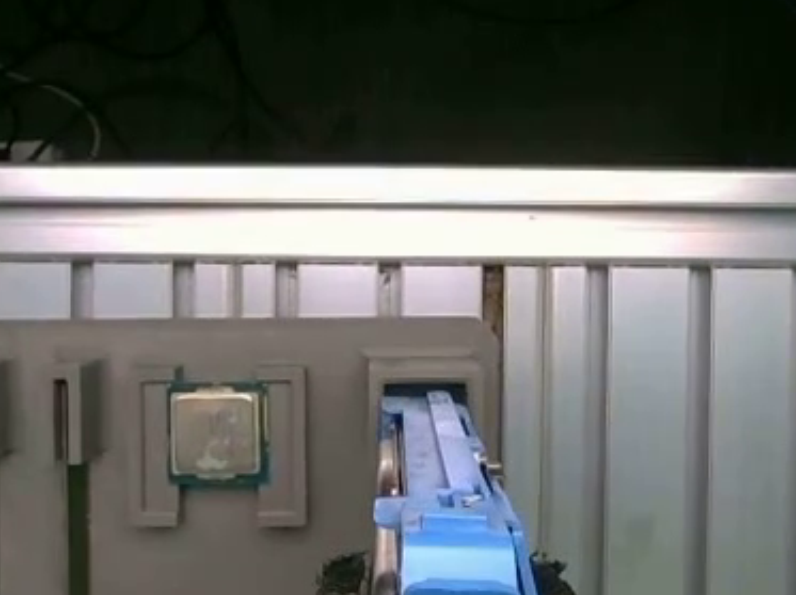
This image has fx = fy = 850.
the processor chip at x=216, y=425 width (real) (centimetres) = 3.5
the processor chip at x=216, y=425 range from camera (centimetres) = 30.6
